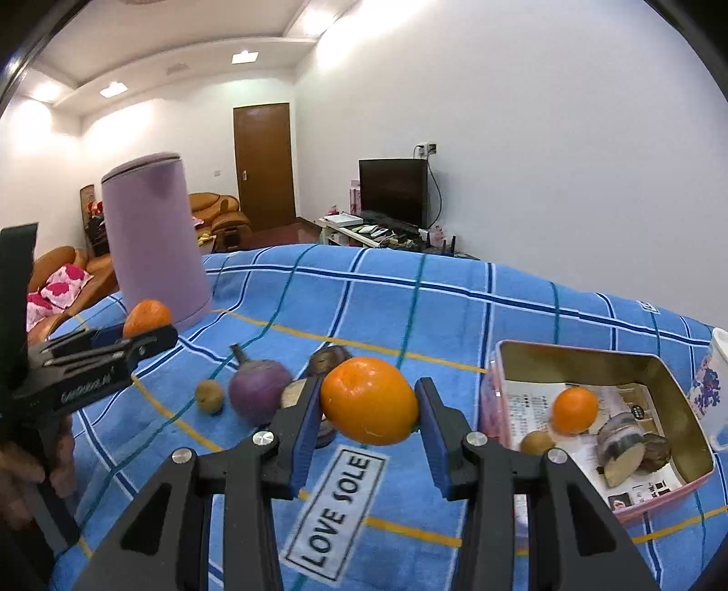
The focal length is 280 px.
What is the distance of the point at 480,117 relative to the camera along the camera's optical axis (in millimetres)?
1144

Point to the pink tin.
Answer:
(673, 387)

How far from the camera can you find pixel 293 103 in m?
3.402

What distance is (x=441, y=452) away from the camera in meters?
0.076

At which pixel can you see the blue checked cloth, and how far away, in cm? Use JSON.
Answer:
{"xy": [455, 309], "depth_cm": 27.7}

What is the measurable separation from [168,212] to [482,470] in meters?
0.371

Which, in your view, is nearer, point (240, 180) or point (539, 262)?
point (539, 262)

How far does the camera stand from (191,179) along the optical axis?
10.466 ft

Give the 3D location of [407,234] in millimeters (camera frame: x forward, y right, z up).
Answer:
(1708, 260, 501)

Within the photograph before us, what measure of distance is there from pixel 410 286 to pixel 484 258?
4.389 ft

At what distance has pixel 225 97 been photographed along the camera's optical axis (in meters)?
2.832

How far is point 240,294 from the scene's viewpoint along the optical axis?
14.34 inches

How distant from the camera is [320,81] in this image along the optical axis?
251.7 centimetres

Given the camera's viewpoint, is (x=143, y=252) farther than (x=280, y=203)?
No

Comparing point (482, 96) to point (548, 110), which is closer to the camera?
point (548, 110)

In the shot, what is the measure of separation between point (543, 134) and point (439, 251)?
0.846m

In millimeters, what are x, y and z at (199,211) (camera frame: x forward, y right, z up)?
(3069, -2224, 1367)

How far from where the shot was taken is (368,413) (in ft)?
0.321

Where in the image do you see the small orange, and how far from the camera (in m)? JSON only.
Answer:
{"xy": [574, 410], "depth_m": 0.155}

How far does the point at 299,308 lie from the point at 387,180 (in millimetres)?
1775
